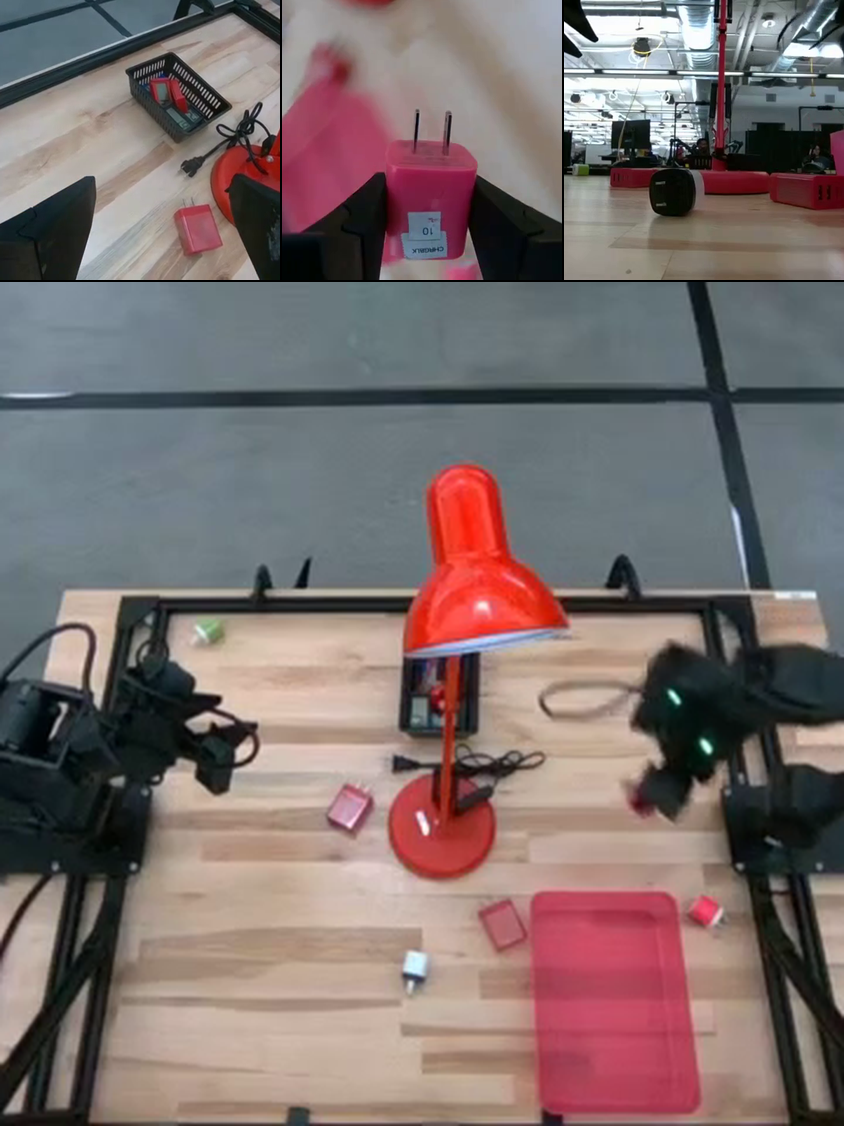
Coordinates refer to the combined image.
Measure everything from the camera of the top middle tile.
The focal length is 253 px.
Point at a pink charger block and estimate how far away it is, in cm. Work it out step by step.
Location: (430, 183)
Opposite edges: (386, 185), (473, 188)
Size in pixels = √((473 - 386)² + (188 - 185)²) = 87 px
Actual size ≈ 3.1 cm
Depth = focal length · actual size / size in pixels = 253 · 3.1 / 87 = 9.0 cm
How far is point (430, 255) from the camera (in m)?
0.092
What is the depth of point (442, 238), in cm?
9.1
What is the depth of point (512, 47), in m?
0.216
